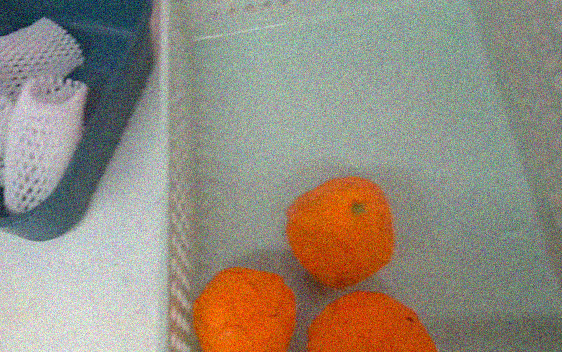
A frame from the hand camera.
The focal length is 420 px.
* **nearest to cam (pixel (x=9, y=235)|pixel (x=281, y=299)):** pixel (x=281, y=299)
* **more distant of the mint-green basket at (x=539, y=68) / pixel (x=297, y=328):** the mint-green basket at (x=539, y=68)
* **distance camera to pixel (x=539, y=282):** 13.0 inches
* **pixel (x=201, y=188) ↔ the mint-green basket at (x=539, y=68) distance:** 9.2 inches
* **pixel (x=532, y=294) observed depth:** 12.9 inches
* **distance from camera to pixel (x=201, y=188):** 13.8 inches
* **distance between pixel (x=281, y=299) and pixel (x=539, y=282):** 6.8 inches
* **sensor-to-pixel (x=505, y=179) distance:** 14.4 inches
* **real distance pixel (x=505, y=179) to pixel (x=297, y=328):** 7.0 inches
